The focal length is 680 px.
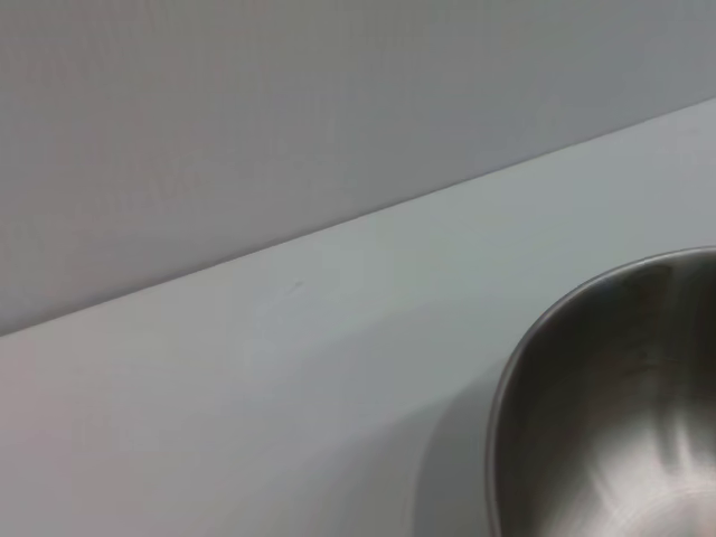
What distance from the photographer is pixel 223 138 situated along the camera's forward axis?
1.189ft

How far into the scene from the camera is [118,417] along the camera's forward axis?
0.346 meters

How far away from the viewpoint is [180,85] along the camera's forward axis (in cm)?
33.3

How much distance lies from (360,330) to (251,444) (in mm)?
87

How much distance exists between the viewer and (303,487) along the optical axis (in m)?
0.310

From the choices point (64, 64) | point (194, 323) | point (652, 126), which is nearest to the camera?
point (64, 64)

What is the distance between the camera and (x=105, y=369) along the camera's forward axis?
0.369 m

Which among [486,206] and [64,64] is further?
[486,206]

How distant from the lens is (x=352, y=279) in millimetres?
405

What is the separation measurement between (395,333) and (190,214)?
134mm

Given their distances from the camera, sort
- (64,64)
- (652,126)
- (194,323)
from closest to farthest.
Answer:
1. (64,64)
2. (194,323)
3. (652,126)

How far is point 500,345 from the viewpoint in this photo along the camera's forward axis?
35.6 cm

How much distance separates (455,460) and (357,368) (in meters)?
0.072

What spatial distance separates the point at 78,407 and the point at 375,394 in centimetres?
15.2

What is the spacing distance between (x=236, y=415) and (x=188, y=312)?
8.1cm

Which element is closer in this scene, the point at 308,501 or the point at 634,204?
the point at 308,501

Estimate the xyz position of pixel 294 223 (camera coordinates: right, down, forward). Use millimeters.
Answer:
(-35, -30, 426)

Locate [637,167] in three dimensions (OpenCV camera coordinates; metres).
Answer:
(0.192, -0.070, 0.461)

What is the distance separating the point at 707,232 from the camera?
1.331 feet

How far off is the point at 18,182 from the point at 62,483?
145mm

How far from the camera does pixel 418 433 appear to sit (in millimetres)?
324

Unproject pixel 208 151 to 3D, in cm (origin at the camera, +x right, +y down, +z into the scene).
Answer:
(-7.6, -6.4, 36.5)

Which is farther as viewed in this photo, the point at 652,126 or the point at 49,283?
the point at 652,126
